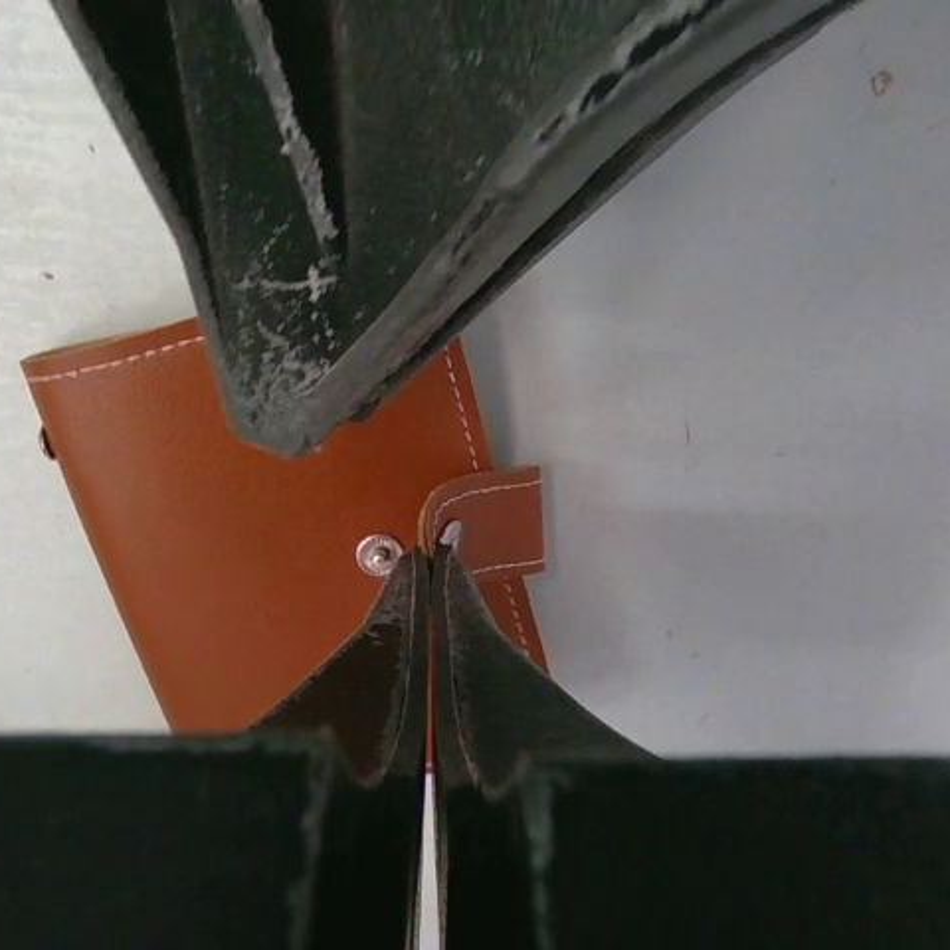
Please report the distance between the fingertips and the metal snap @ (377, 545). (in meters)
0.017 meters in a straight line.
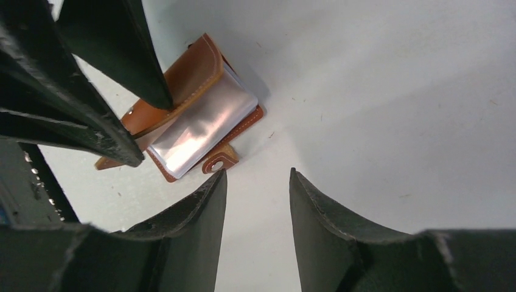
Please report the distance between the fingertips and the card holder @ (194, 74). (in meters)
0.080 meters in a straight line.
